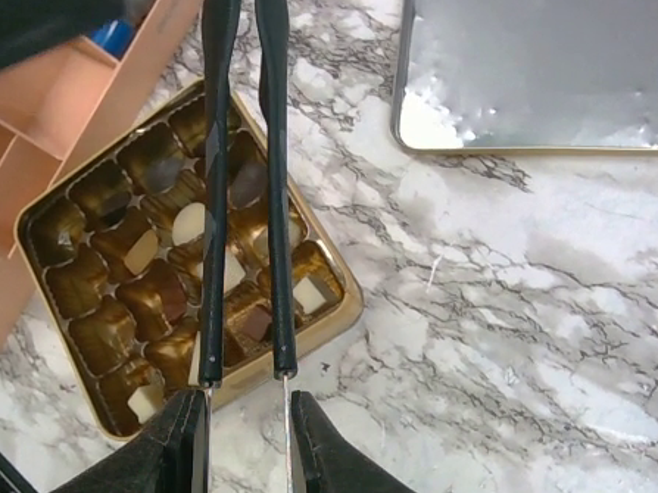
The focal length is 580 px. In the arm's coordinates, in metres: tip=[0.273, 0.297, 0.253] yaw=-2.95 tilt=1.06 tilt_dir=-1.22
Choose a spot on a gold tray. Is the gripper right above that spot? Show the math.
Gold tray: at (334, 298)
Going straight down, the gripper lands at: (368, 418)
Error right in the picture ≈ -0.011 m
Error up in the picture ≈ 0.070 m
Picture right, in the arm's axes = (cos(yaw), sin(yaw)) = (cos(-2.95), sin(-2.95)) = (-0.982, -0.190)
Picture up, in the arm's axes = (-sin(yaw), cos(yaw)) = (0.190, -0.982)
Move = error right * picture right + error up * picture up = -0.011 * (-0.982, -0.190) + 0.070 * (0.190, -0.982) = (0.024, -0.067) m
New position = tip + move = (0.273, 0.297) + (0.024, -0.067) = (0.297, 0.230) m
Length of the move = sqrt(0.024^2 + (-0.067)^2) = 0.071 m
Lined up (within 0.02 m)? 0.071 >= 0.02, so no
